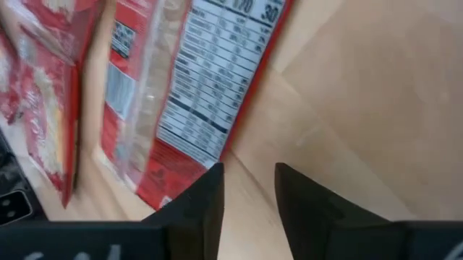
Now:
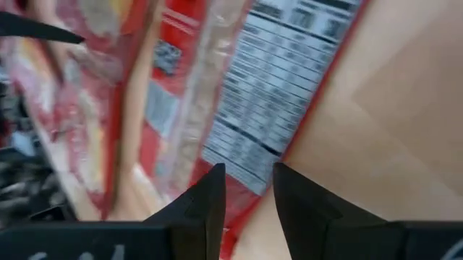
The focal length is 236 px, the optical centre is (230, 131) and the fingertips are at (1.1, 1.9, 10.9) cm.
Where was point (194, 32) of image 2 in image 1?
[147, 14]
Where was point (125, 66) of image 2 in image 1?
[82, 44]
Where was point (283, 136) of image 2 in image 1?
[229, 114]
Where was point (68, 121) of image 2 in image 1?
[25, 102]
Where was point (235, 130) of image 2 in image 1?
[187, 109]
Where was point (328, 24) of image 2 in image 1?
[265, 8]
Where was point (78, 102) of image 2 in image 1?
[35, 80]
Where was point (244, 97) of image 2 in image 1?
[194, 77]
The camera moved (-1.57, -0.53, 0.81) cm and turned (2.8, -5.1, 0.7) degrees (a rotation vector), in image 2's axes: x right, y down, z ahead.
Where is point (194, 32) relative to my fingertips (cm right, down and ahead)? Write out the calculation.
In image 1: (147, 14)
Lens distortion: small
Without the rotation = (147, 14) rotated by (-2.8, 5.1, -0.7) degrees = (170, 32)
Shift in x = 170 - 194 = -24 px
Pixels from centre = 170 - 230 = -60 px
Depth = (focal length * move right - pixels from centre * move ahead) / shift = (236 * (-1.57) - (-60) * 0.81) / (-24) = (-370.52 - (-48.6)) / (-24) = -321.92 / (-24) = 13.4 cm
Right of the camera = (x - centre x) * depth / focal length = (194 - 230) * 13.4 / 236 = -2.0 cm
Down from the camera = (y - centre y) * depth / focal length = (32 - 131) * 13.4 / 236 = -5.6 cm
Offset = (right, down, depth) - fingertips = (-2.0, -5.6, 13.4) - (1.1, 1.9, 10.9) = (-3.1, -7.5, 2.5) cm
Between the fingers? no
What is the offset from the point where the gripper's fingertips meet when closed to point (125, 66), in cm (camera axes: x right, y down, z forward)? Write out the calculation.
In image 1: (82, 44)
Lens distortion: small, but the shift is too small to rely on once the turn is undone
Depth ≈ 17.9 cm
Right of the camera = (x - centre x) * depth / focal length = (125 - 230) * 17.9 / 236 = -8.0 cm
Down from the camera = (y - centre y) * depth / focal length = (66 - 131) * 17.9 / 236 = -4.9 cm
Offset = (right, down, depth) - fingertips = (-8.0, -4.9, 17.9) - (1.1, 1.9, 10.9) = (-9.1, -6.8, 7.0) cm
Between the fingers? no
